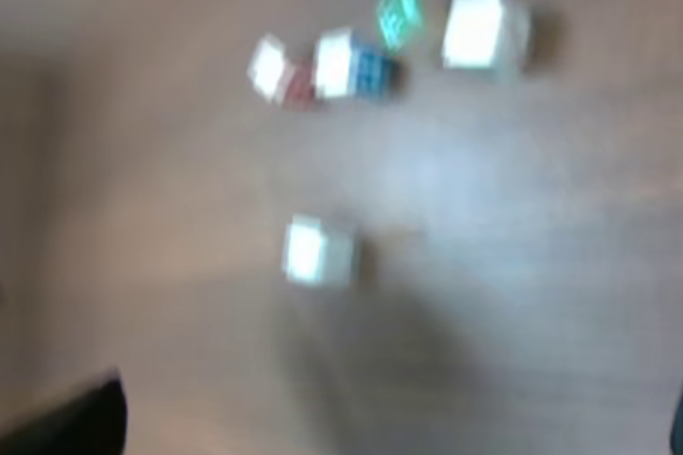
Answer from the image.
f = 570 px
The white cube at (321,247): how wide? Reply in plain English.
The white cube at (321,247) has a width of 45 mm.
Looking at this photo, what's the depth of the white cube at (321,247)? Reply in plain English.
The photo places the white cube at (321,247) at a depth of 338 mm.
